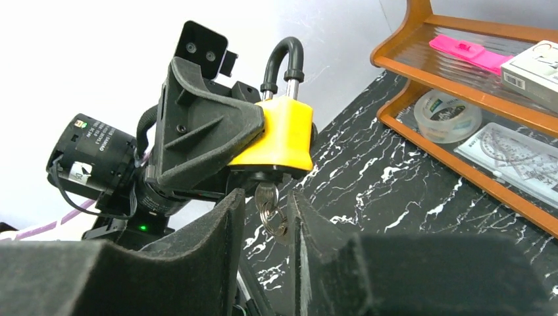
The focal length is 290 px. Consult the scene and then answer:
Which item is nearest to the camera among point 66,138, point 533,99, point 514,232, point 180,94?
point 180,94

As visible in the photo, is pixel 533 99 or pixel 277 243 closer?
pixel 533 99

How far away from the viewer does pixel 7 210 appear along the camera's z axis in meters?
0.585

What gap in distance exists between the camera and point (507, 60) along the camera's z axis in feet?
1.270

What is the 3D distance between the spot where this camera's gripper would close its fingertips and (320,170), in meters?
0.566

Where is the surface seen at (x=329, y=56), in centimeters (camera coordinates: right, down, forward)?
(13.4, -27.9, 76.6)

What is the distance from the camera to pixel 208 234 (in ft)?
0.275

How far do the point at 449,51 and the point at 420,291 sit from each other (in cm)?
55.0

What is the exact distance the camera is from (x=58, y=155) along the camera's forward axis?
21.8cm

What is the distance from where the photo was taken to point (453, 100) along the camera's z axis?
21.56 inches

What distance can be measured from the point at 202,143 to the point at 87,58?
519 mm

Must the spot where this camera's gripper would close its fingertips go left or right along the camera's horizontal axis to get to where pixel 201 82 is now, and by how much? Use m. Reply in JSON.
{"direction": "left", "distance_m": 0.047}

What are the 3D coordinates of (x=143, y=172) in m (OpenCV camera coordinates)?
(-0.120, 0.010, 0.250)

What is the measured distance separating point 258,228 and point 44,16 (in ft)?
1.929

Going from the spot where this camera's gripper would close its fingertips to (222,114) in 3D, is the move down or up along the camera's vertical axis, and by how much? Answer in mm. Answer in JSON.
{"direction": "up", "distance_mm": 44}

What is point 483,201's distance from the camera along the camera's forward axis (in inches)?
17.90

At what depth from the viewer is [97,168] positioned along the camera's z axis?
0.229 meters

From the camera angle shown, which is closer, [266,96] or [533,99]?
[266,96]

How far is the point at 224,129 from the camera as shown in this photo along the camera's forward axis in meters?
0.157

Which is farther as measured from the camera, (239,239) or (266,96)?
(266,96)

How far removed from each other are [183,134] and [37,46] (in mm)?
514

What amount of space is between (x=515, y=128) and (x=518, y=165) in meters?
0.083

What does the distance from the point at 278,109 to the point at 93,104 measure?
23.04 inches

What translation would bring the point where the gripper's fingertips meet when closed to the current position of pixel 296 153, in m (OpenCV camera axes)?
(0.016, -0.021, -0.015)

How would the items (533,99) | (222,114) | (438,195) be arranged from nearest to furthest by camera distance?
(222,114) → (533,99) → (438,195)

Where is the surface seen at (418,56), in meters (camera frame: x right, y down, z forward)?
(0.254, -0.192, 0.520)

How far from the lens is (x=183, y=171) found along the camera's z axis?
16.2 cm
